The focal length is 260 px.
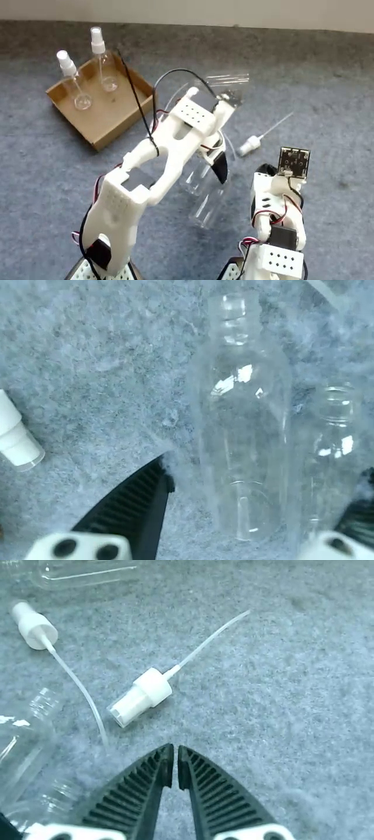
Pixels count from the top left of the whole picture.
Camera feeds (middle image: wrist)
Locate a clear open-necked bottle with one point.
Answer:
[242,426]

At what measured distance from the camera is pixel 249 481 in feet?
0.475

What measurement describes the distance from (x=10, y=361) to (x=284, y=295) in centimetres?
13.0

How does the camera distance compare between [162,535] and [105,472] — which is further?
[162,535]

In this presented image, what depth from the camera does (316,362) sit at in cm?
12.4

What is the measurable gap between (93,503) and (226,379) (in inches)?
5.00

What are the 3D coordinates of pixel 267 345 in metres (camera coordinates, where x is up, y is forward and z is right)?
(0.033, 0.121, 0.036)

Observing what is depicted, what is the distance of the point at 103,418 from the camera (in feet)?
0.472

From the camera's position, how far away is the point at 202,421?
0.134 metres

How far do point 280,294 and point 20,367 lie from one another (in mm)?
126

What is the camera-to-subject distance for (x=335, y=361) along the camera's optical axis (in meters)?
0.123

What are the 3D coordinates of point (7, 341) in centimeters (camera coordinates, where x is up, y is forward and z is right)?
(3.6, 12.5, -8.5)

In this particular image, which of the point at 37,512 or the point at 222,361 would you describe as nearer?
the point at 222,361

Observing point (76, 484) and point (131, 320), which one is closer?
point (131, 320)

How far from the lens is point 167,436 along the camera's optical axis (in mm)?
149

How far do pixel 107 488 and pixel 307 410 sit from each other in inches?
5.07

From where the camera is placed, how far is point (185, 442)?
15.1cm

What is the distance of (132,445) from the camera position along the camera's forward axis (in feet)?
0.501
